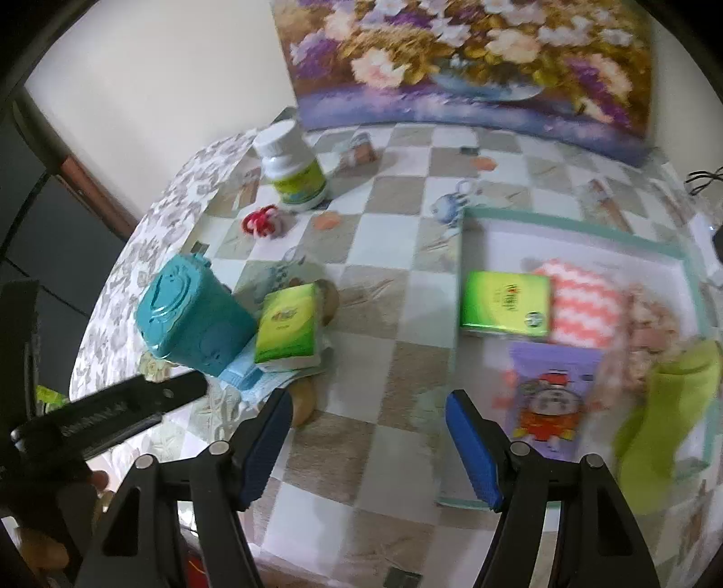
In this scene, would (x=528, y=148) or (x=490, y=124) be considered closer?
(x=528, y=148)

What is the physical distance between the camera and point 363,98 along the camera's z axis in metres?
0.339

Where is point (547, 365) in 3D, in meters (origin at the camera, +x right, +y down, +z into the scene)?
(0.109, 0.028, 0.140)

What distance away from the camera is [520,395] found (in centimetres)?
14.3

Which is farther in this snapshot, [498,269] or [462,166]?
[462,166]

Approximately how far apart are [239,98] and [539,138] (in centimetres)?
60.7

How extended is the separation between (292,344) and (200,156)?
25.45 inches

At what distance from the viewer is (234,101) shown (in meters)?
0.440

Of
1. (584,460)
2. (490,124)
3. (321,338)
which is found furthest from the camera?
(490,124)

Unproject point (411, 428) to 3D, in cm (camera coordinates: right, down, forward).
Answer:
(3.3, 8.0, 19.0)

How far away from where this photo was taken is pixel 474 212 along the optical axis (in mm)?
224

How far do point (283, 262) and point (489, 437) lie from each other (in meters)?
0.261

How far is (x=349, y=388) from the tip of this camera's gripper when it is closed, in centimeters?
8.6

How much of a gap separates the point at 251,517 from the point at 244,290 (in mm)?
227

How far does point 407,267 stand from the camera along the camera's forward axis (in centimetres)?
24.6

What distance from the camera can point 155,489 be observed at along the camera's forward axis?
0.164 ft

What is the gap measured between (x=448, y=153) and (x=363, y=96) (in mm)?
180

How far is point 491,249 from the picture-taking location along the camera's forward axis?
23.0cm

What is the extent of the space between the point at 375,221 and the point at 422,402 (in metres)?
0.185

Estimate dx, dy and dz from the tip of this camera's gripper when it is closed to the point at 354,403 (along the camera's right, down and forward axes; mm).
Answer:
(-10, 29, 77)

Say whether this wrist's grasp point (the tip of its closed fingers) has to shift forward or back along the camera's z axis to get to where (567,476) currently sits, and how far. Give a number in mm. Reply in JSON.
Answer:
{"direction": "back", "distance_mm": 71}

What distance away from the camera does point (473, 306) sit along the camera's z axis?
0.187 m

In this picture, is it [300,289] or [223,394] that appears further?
[223,394]

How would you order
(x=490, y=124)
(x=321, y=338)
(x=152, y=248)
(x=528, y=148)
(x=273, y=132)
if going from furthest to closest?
(x=152, y=248) → (x=490, y=124) → (x=528, y=148) → (x=273, y=132) → (x=321, y=338)

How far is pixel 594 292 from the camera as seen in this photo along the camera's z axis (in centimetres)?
14.4

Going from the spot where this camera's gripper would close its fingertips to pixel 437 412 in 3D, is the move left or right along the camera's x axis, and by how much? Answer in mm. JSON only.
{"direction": "right", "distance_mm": 51}

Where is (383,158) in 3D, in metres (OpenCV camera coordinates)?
(0.023, -0.212, 0.323)
